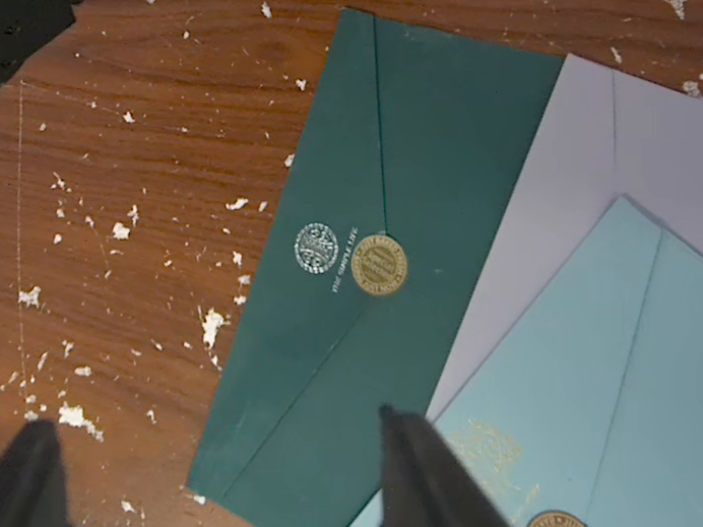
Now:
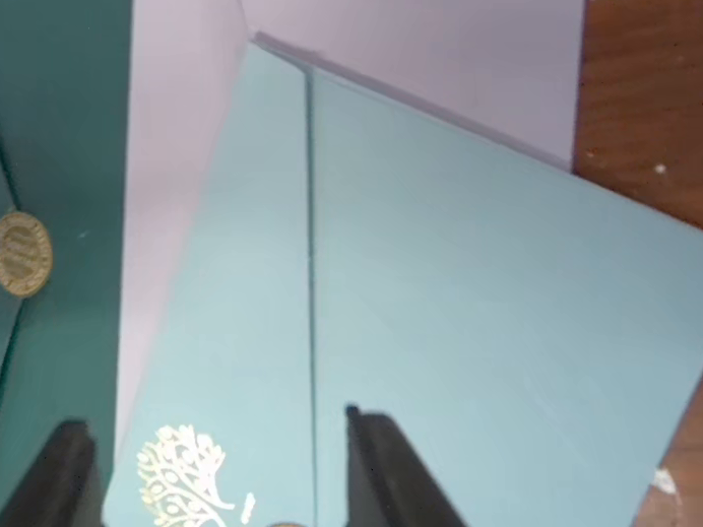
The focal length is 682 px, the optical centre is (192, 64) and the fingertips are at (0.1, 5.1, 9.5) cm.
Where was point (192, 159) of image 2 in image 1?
[552, 254]
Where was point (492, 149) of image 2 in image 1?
out of view
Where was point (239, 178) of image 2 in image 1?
[589, 278]
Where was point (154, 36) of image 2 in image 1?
[544, 167]
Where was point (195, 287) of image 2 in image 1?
[531, 338]
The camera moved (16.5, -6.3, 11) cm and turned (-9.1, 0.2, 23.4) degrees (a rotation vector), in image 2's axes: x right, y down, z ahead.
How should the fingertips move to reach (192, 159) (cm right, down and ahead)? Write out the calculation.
Match in image 1: (552, 254)
Lens distortion: small
Without the rotation = (552, 254) rotated by (9.1, -0.2, -23.4) degrees = (568, -10)
Parallax in x = 568 - 192 = 376 px
Pixels from centre = 568 - 192 = 376 px
Depth = (focal length × move right - pixels from centre × move ahead) / parallax = (682 × 16.5 - 376 × 11) / 376 = (11253 - 4136) / 376 = 7117 / 376 = 18.9 cm
Right of the camera = (x - centre x) × depth / focal length = (192 - 192) × 18.9 / 682 = 0.0 cm
Down from the camera = (y - centre y) × depth / focal length = (159 - 64) × 18.9 / 682 = 2.6 cm
From the fingertips = (right, down, depth) - fingertips = (0.0, 2.6, 18.9) - (0.1, 5.1, 9.5) = (-0.1, -2.5, 9.4) cm
Between the fingers? no
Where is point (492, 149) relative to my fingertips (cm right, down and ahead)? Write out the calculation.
Match in image 1: out of view, so can't triangulate
Depth by eye ≈ 15.7 cm
Right of the camera ≈ 6.9 cm
Down from the camera ≈ 1.8 cm
From the fingertips = (right, down, depth) - fingertips = (6.9, 1.8, 15.7) - (0.1, 5.1, 9.5) = (6.8, -3.3, 6.2) cm
Between the fingers? no
